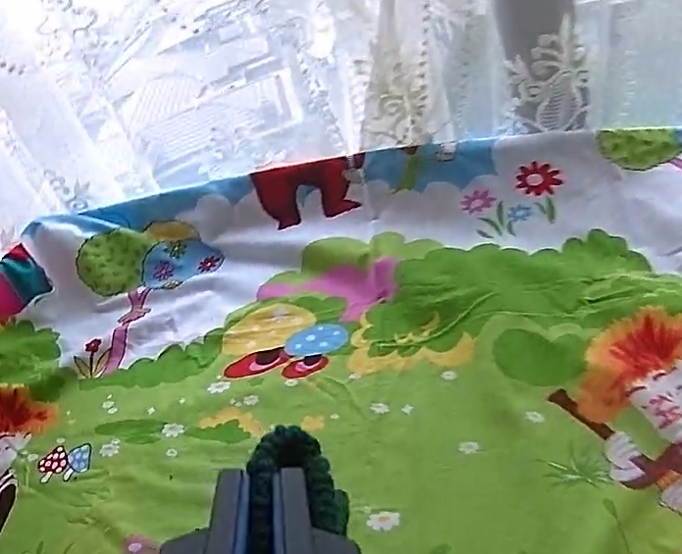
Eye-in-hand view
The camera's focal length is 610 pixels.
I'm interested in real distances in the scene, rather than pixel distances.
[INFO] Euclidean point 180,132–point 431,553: 49.6 cm
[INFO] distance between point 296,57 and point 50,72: 27.4 cm
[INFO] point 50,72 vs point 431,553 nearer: point 431,553
